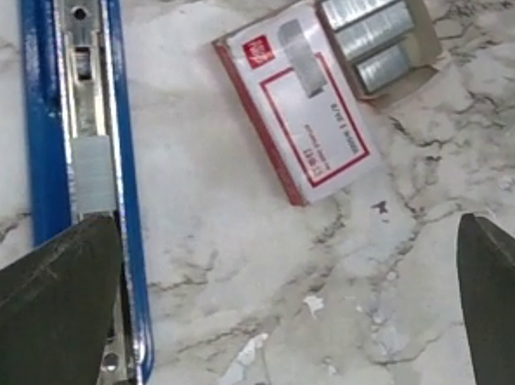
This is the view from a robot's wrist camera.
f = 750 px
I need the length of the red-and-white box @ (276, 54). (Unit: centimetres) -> 6.7
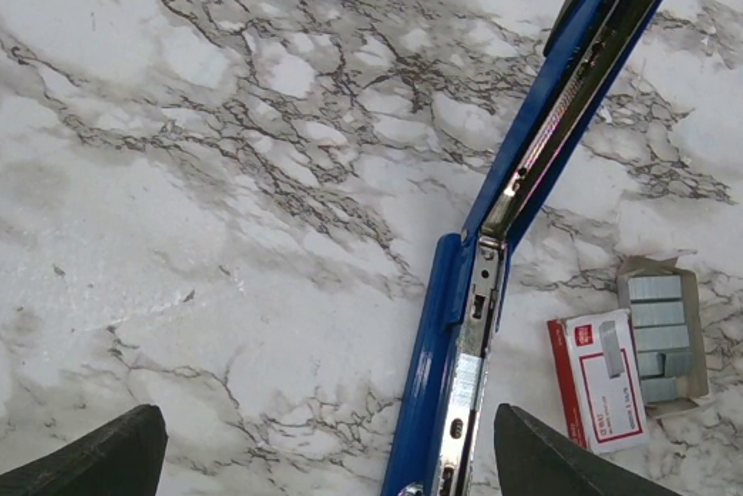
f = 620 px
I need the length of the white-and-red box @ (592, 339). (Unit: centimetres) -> 6.6
